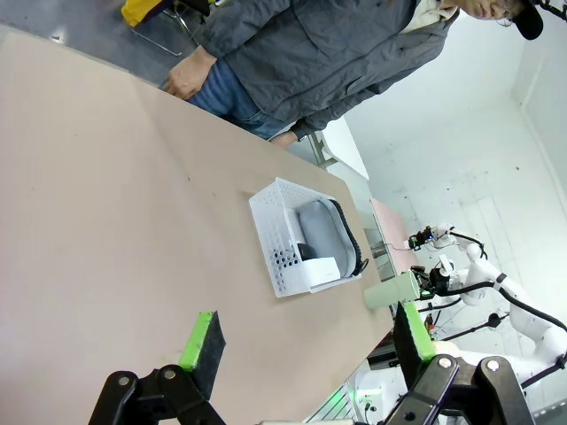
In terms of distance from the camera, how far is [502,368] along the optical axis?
7.7cm

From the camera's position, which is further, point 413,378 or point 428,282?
point 428,282

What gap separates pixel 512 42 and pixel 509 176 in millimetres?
1323

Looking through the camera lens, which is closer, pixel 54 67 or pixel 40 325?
pixel 40 325

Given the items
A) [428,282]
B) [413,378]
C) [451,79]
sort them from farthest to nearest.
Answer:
1. [451,79]
2. [428,282]
3. [413,378]

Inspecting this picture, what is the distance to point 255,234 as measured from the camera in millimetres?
583

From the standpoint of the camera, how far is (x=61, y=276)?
10.26 inches

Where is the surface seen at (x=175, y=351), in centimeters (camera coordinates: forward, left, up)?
(34.3, 12.7, -15.8)

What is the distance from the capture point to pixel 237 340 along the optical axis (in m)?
0.44

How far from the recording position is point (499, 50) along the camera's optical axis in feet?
6.79

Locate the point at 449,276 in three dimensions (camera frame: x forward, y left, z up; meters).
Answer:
(1.052, -0.605, -0.216)

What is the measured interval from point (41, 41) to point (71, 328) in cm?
37.4

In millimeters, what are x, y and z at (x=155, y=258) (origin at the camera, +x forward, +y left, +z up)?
(375, 158, -50)

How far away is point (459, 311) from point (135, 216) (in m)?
3.16

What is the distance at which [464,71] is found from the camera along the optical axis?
7.690 feet

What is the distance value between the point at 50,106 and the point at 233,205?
344 millimetres

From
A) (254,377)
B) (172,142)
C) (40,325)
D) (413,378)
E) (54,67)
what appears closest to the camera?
(413,378)

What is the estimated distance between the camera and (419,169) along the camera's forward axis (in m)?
3.19

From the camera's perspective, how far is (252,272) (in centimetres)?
53.4

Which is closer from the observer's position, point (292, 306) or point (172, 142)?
point (172, 142)

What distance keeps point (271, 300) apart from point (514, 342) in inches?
121.12

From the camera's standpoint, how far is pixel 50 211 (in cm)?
27.3

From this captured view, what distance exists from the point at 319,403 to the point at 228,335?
0.26 meters
